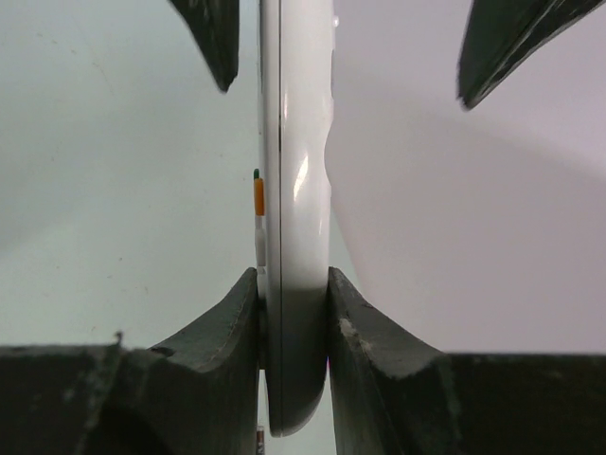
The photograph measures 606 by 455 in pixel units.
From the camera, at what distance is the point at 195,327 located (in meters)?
0.088

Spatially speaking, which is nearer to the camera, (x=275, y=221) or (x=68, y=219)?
(x=275, y=221)

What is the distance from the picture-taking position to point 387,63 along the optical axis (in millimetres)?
626

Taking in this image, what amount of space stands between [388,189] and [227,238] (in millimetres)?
360

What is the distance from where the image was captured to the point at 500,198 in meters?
0.659

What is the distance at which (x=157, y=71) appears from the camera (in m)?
0.399

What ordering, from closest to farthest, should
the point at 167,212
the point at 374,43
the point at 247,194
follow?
the point at 167,212 → the point at 247,194 → the point at 374,43

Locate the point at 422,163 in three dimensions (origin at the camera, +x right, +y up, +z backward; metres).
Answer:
(0.197, 0.105, -0.675)

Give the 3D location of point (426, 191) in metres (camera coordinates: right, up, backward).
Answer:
(0.209, 0.060, -0.694)

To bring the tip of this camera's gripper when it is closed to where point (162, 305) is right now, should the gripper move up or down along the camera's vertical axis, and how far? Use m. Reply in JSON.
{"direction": "down", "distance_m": 0.050}

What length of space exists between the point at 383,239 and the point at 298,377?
2.167ft

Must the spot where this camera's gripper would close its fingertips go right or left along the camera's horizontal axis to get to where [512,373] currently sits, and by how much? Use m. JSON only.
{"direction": "right", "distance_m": 0.020}

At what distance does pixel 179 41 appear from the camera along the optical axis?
0.439m

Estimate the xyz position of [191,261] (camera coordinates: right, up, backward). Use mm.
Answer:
(-108, -32, -391)

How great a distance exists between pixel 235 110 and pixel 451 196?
1.267 feet

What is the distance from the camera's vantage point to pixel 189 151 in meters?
0.421

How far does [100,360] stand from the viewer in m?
0.033

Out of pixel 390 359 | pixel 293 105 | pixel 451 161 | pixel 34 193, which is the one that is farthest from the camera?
pixel 451 161

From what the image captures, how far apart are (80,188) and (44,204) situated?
0.106 feet

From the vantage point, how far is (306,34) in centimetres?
9.9

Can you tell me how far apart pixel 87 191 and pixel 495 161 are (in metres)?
0.577

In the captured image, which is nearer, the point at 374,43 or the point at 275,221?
the point at 275,221

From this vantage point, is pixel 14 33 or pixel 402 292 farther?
pixel 402 292

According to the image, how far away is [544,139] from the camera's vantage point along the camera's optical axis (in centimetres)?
60.3

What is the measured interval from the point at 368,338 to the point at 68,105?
31.3 cm

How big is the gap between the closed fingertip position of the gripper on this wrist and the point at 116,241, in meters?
0.222

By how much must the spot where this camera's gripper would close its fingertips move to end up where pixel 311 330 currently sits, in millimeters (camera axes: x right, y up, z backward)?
(5, -11, 36)
